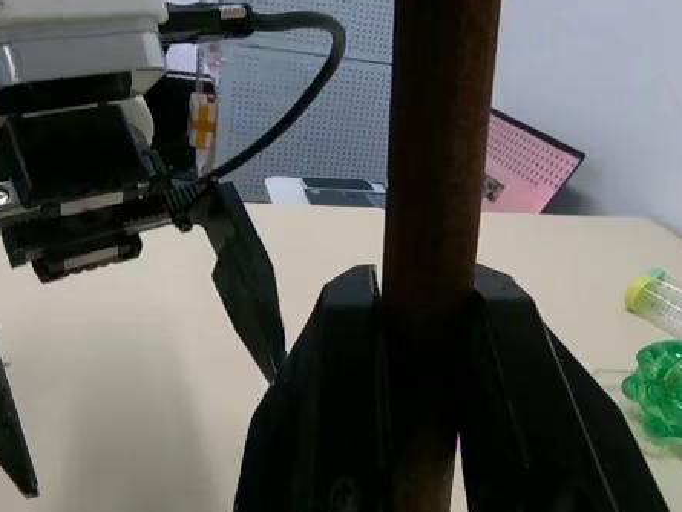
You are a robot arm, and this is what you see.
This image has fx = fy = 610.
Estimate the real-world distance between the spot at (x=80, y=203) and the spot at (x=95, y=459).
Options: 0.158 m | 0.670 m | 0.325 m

0.158 m

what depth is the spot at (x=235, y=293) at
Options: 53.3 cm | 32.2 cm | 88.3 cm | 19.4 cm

19.4 cm

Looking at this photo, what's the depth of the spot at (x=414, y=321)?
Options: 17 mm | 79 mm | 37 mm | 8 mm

79 mm

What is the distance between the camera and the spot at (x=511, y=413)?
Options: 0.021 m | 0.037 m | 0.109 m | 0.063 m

0.063 m

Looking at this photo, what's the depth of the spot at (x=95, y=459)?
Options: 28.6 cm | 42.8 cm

28.6 cm

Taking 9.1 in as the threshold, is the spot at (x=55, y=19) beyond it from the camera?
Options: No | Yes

No

